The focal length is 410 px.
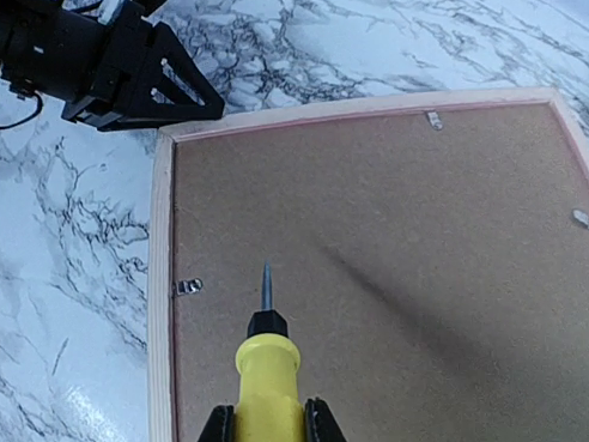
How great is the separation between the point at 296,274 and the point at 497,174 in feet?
0.517

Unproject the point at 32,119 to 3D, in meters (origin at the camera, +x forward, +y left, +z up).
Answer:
(0.340, 0.256, 0.100)

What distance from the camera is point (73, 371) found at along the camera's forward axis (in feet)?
0.758

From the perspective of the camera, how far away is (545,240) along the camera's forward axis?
248 mm

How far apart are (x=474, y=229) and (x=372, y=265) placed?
72 millimetres

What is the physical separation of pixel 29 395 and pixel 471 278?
11.77 inches

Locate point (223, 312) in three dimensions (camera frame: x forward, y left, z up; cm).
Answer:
(23.6, 4.1, -5.3)

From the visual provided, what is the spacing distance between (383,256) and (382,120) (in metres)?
0.106

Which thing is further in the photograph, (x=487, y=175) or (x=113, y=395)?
(x=487, y=175)

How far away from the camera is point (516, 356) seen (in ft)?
0.710

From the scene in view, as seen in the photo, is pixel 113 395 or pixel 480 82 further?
pixel 480 82

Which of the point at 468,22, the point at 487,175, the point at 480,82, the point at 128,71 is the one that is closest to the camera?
the point at 128,71

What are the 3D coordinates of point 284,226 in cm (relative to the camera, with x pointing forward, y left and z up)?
(25.8, 0.6, -0.4)

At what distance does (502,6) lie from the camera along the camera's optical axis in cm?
37.3

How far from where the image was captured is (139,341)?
0.787 feet

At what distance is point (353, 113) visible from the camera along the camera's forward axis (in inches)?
11.74

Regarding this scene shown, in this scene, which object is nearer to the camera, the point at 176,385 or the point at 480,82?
the point at 176,385

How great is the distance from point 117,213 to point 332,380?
189mm

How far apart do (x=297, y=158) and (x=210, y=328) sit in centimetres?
12.7

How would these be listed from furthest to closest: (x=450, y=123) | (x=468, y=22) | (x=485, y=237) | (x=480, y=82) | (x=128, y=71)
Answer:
1. (x=468, y=22)
2. (x=480, y=82)
3. (x=450, y=123)
4. (x=485, y=237)
5. (x=128, y=71)

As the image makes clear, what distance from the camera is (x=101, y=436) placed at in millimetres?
212

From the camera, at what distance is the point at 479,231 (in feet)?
0.814

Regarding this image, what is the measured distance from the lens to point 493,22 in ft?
1.180
